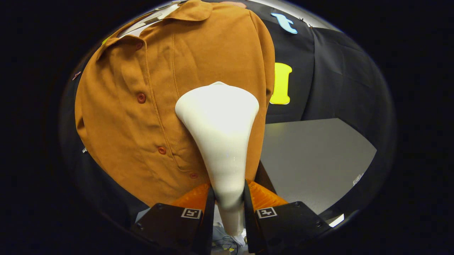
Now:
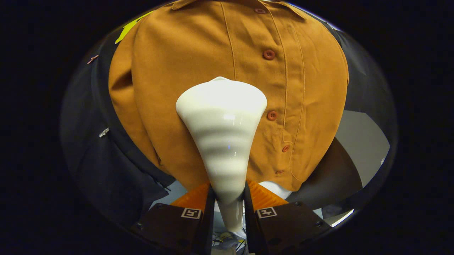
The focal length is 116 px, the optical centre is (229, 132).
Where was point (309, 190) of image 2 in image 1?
hidden
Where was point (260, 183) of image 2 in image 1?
hidden
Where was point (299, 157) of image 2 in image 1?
hidden
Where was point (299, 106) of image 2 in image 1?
[182, 139]
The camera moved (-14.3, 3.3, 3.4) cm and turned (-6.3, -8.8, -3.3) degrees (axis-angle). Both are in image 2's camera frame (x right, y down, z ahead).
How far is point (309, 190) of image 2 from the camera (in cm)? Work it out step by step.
Match in image 1: hidden, so can't triangulate
Depth ≈ 24.2 cm
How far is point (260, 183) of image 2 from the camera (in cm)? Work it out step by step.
Match in image 1: hidden, so can't triangulate
Depth ≈ 22.5 cm
